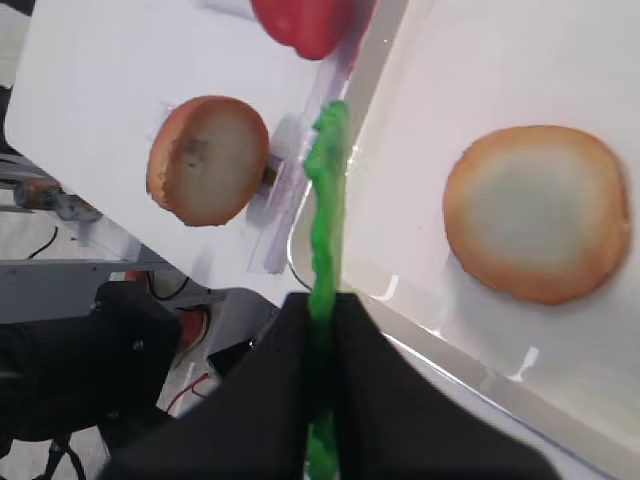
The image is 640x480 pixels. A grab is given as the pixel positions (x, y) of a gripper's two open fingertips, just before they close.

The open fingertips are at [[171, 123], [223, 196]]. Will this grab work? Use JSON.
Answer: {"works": true}

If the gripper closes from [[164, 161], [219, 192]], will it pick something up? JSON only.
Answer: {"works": true}

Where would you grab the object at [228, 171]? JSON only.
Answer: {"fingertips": [[182, 225], [200, 92]]}

